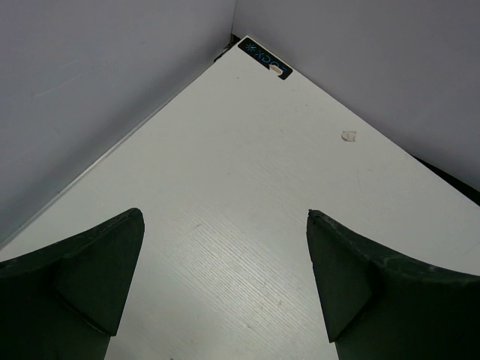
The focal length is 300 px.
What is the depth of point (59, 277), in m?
0.08
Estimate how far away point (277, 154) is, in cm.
48.1
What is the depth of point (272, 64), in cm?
54.8
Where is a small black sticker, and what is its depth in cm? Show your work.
Position in the image: (247, 45)
Edges: (241, 41), (288, 75)
Apparent span = sqrt((288 - 241)^2 + (75 - 41)^2) = 58 px
True span: about 11.1 cm
Depth = focal length * true span / apparent span = 300 * 11.1 / 58 = 57.4 cm
